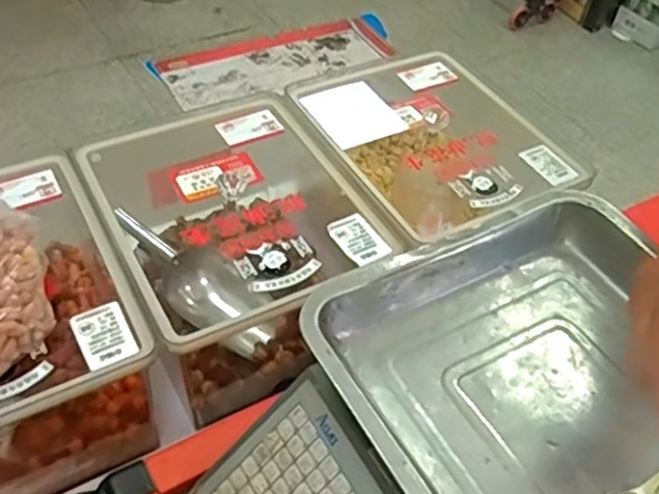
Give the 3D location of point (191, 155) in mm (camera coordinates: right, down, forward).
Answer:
(-170, -113, 825)

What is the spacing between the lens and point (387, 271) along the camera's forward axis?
1.590 feet

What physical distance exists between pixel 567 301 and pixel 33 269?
432 mm

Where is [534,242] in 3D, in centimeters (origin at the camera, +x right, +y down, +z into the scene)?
(17.0, -0.4, 55.4)

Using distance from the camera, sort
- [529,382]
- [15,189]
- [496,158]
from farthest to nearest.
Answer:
[496,158] → [15,189] → [529,382]

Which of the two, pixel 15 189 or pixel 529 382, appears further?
pixel 15 189

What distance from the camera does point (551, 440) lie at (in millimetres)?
440

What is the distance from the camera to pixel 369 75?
873 millimetres

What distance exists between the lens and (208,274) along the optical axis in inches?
29.84

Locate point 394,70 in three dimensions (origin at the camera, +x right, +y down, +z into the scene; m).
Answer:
(0.086, -0.235, 0.892)

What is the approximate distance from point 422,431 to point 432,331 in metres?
0.090

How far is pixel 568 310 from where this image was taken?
1.726 ft

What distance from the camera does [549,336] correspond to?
502 millimetres

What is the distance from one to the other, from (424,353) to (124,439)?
347 mm

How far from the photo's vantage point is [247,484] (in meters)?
0.503

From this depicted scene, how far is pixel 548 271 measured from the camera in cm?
53.9

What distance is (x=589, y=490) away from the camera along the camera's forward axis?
416 mm

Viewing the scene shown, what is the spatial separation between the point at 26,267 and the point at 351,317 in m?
0.272

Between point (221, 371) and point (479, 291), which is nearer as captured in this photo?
point (479, 291)

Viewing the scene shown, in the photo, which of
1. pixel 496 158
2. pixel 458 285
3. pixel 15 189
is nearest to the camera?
pixel 458 285

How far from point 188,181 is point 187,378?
8.17 inches

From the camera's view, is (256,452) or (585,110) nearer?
(256,452)

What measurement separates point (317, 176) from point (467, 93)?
24.6 centimetres
